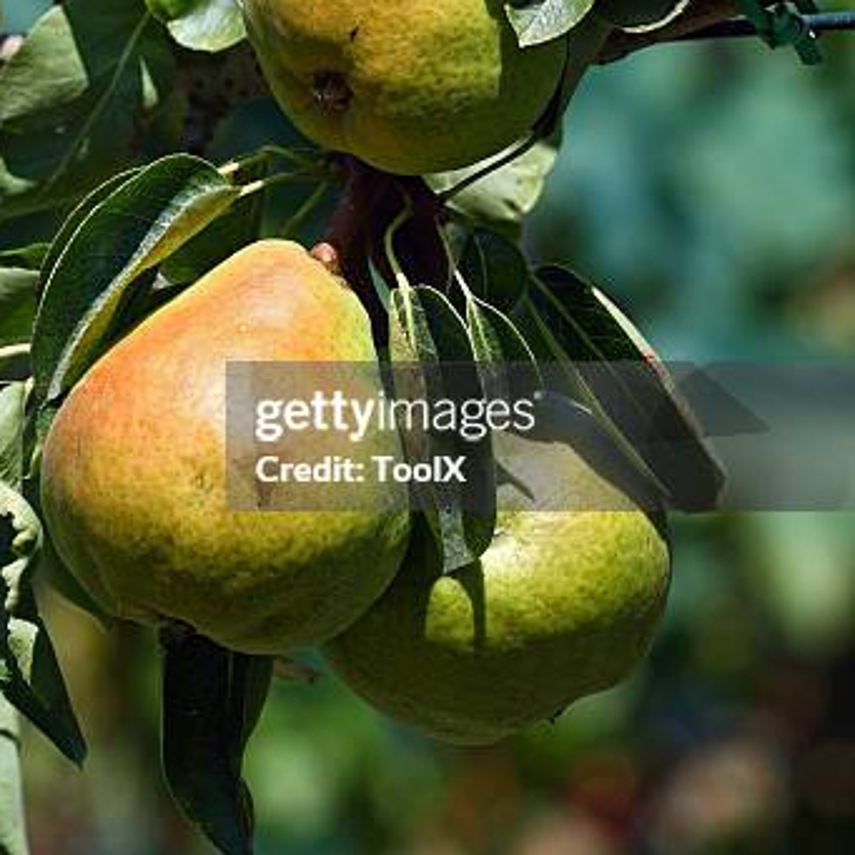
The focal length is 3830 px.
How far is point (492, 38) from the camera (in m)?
0.769
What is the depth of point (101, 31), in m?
0.903
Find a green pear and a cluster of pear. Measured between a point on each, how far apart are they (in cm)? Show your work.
Green pear: pixel (184, 467), depth: about 74.0 cm
Cluster of pear: pixel (404, 104), depth: about 76.9 cm
Gap in the image plane: about 8.3 cm
Depth gap = 76.9 - 74.0 = 2.9 cm
Total distance = sqrt(gap in the image plane^2 + depth gap^2) = sqrt(8.3^2 + 2.9^2) = 8.8 cm
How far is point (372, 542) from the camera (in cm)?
75.8
